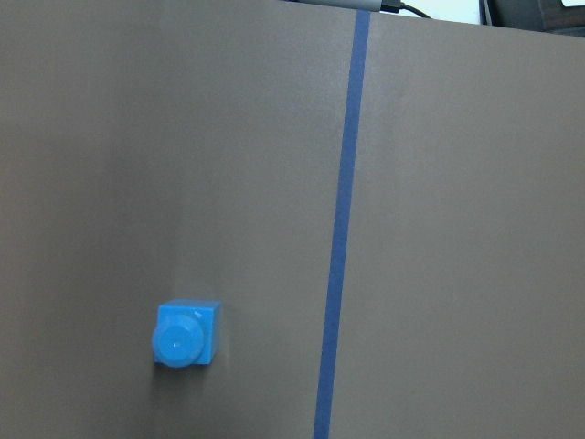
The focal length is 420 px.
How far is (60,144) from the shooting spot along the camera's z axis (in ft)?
0.923

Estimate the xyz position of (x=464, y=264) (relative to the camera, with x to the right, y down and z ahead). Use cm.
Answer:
(11.7, 3.2, 29.0)

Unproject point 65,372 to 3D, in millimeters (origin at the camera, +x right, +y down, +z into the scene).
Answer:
(-145, 98, 268)

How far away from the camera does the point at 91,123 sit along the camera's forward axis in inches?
11.17

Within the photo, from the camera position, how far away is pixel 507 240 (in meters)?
0.293

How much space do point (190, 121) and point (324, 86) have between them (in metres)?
0.096

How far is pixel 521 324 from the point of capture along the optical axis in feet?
0.946

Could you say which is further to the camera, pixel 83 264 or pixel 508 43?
pixel 508 43

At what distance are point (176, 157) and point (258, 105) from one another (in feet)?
0.217

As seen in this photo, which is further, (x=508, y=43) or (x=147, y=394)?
(x=508, y=43)

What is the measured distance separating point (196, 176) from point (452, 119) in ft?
0.599

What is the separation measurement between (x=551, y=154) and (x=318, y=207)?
0.172m

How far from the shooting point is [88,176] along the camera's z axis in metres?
0.280

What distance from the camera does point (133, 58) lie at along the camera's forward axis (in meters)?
0.290

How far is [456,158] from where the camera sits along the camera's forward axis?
29.7 cm

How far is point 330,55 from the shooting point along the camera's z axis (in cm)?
29.8

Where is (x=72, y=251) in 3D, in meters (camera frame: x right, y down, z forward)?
(-0.144, 0.021, 0.275)

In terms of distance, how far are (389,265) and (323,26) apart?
0.175m

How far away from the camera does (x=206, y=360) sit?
0.237 meters

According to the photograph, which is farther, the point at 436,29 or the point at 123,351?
the point at 436,29

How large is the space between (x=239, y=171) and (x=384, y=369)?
0.164m
